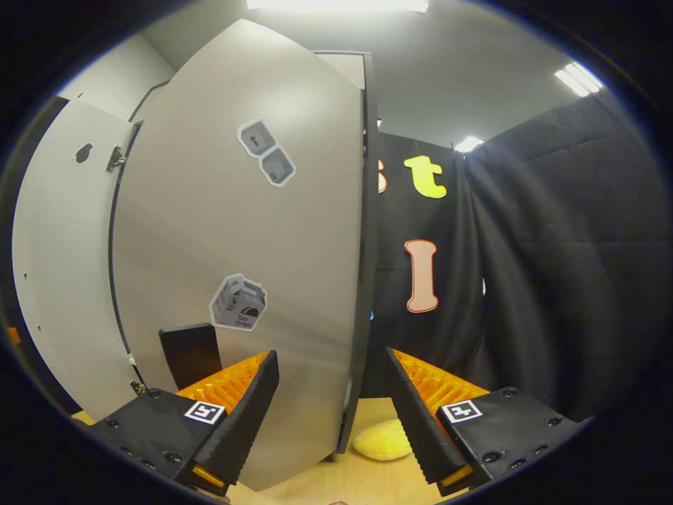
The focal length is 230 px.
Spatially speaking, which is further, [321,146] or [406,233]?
[406,233]

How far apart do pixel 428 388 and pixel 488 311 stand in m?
0.959

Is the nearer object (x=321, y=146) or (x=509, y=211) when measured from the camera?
(x=321, y=146)

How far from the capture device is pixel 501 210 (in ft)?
2.503

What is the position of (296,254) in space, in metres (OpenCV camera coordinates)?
(-0.041, 0.003, 0.234)

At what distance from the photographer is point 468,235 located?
3.043 feet

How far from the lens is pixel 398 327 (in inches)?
31.72

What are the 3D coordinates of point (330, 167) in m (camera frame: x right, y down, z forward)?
(-0.007, -0.113, 0.249)

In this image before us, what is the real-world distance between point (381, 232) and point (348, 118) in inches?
24.42

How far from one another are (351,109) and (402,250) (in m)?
0.667

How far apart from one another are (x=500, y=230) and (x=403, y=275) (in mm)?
484

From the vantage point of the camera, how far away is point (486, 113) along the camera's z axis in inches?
54.72

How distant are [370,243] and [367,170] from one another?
104 mm

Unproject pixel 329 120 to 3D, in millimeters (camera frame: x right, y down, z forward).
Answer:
(-8, -192, 245)

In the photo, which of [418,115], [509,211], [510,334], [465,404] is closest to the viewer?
[465,404]

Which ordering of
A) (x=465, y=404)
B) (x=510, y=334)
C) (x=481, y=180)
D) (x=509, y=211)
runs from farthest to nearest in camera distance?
(x=481, y=180) > (x=509, y=211) > (x=510, y=334) > (x=465, y=404)

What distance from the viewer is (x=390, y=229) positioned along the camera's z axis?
858mm

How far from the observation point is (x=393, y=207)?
0.891 metres

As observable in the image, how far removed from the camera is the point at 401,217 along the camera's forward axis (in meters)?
0.885

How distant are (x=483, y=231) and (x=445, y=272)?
0.287m

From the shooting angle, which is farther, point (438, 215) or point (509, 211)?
point (438, 215)

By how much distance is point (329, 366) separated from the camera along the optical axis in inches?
10.42

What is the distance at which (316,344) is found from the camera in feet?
0.831
